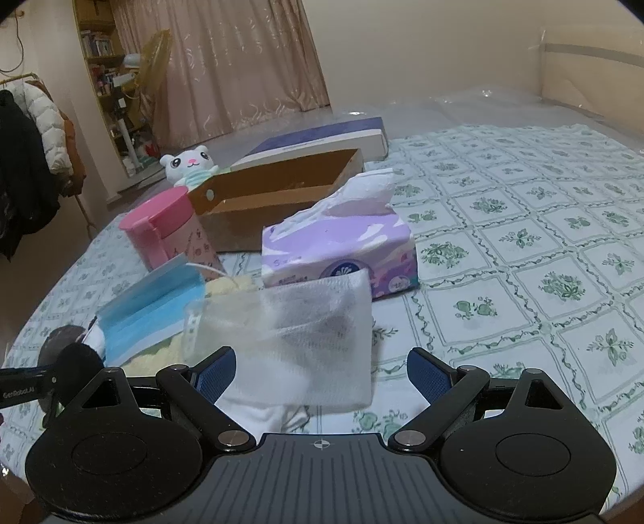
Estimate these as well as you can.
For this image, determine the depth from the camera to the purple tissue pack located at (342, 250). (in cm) 25.0 centimetres.
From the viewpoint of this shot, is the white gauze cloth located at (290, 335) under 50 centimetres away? Yes.
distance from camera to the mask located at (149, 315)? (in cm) 28.7 centimetres.
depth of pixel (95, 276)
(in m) 0.523 metres.
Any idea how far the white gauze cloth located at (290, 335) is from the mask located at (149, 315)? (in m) 0.178 metres.
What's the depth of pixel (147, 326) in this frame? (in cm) 28.0 centimetres.
